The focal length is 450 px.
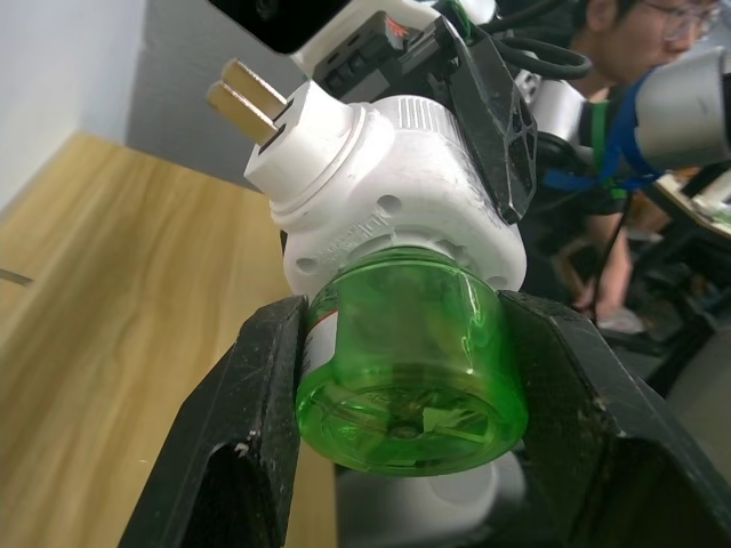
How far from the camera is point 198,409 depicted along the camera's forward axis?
64 millimetres

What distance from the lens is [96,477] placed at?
0.867 ft

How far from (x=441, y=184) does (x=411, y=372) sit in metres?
0.043

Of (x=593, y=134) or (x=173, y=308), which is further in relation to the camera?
(x=173, y=308)

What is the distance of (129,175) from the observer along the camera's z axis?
1.542 feet

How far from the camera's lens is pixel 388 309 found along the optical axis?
76 mm

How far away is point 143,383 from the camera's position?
0.318 m

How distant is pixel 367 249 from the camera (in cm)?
10.2

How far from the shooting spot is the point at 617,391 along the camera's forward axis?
0.200 ft

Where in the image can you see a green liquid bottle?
(412, 364)

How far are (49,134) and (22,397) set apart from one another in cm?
23.2

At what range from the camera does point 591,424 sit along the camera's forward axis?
2.38 inches

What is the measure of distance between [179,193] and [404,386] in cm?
47.5

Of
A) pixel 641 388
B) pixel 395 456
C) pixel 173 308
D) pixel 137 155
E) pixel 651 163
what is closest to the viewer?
pixel 641 388

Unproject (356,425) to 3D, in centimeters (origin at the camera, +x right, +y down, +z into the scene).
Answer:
(-0.1, 2.7, 7.9)

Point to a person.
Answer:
(640, 70)

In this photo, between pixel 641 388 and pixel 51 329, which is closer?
pixel 641 388

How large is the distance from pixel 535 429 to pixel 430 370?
2.3cm

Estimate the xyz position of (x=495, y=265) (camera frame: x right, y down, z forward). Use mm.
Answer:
(31, -1, 107)
